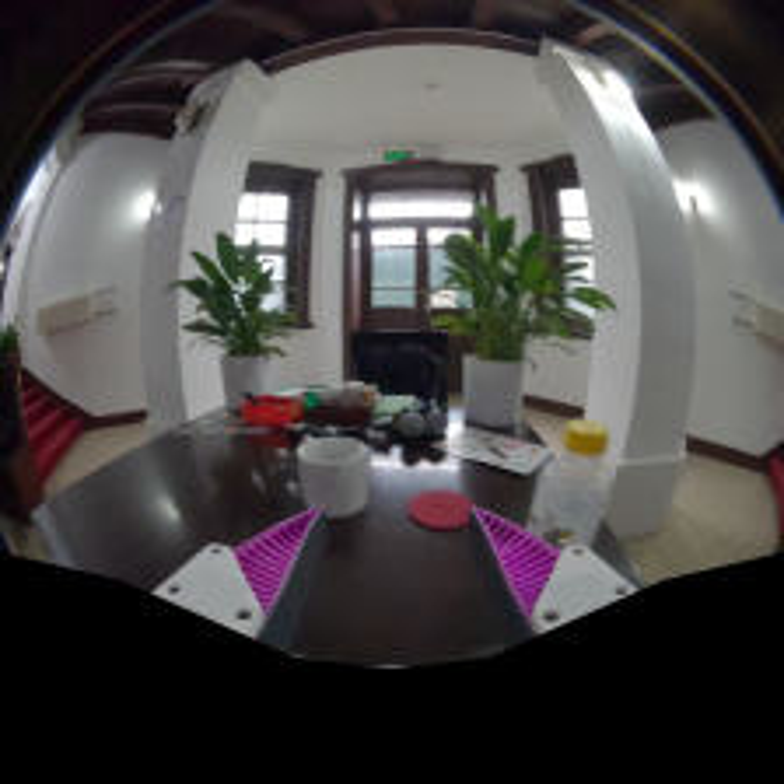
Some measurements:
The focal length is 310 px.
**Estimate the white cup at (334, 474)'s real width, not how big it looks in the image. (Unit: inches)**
about 3.5 in

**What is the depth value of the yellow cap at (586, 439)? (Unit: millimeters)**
about 194 mm

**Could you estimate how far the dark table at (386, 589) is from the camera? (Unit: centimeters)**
about 24.7 cm

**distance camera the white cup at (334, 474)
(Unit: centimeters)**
about 35.0 cm

